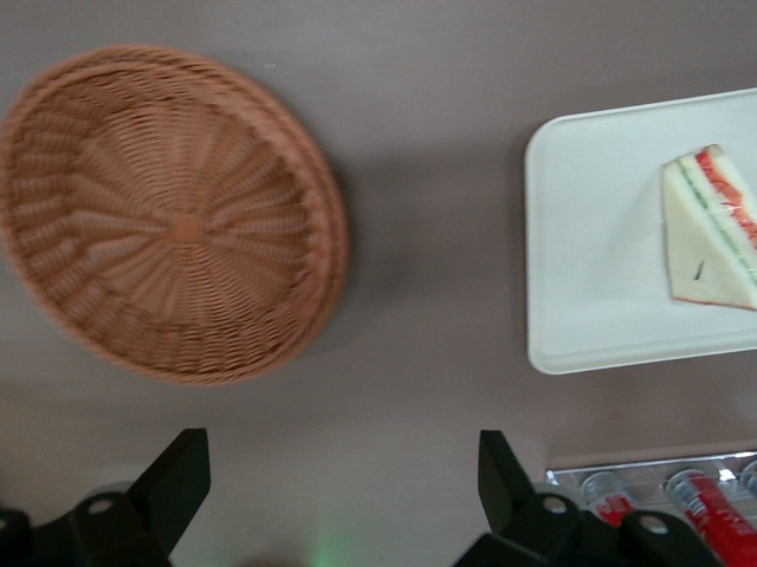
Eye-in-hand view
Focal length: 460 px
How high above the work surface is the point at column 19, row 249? 5.1 cm
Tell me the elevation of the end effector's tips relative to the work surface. 29.6 cm
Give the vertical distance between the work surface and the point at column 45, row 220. 3.0 cm
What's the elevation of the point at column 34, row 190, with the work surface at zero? 3.5 cm
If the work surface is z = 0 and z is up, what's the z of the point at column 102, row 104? 2.5 cm
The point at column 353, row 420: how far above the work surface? 0.0 cm
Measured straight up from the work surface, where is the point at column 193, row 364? 4.3 cm
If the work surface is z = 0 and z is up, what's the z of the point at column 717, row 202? 3.7 cm
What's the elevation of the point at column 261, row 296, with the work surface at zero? 1.6 cm
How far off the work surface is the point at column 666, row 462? 0.0 cm
